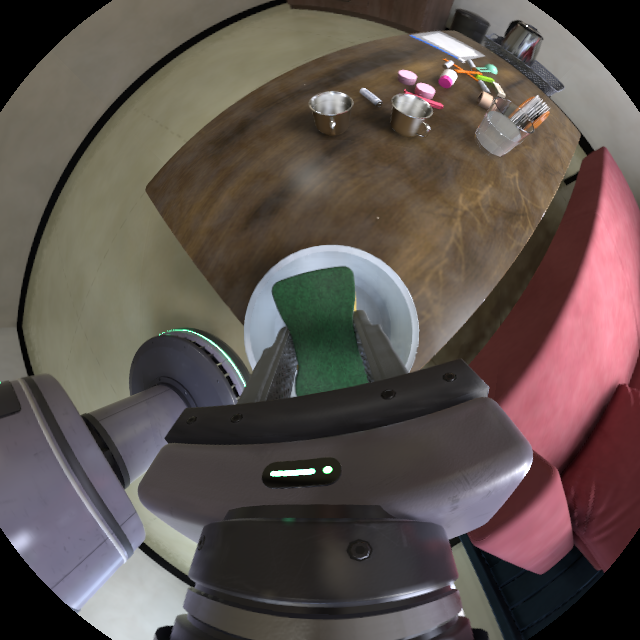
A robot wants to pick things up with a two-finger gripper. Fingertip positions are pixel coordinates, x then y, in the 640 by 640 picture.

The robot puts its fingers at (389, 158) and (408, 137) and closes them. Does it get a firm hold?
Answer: No

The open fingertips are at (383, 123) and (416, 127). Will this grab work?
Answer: No

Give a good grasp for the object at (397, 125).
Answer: [[381, 117], [432, 140]]

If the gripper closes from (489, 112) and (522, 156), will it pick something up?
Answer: No

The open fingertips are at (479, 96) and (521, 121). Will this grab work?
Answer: No

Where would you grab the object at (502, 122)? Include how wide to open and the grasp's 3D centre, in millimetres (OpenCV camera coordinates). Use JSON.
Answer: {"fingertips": [[483, 106], [526, 144]], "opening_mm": 90, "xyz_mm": [291, -306, 177]}

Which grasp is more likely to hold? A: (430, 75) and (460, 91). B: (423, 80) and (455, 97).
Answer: A

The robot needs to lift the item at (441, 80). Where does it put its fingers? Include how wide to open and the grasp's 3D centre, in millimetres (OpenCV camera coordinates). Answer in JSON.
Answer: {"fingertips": [[435, 76], [457, 87]], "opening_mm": 51, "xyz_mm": [262, -492, 234]}

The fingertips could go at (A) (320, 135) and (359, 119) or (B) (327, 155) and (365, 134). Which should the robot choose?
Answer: A

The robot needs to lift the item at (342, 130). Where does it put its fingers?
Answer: [[308, 128], [355, 129]]

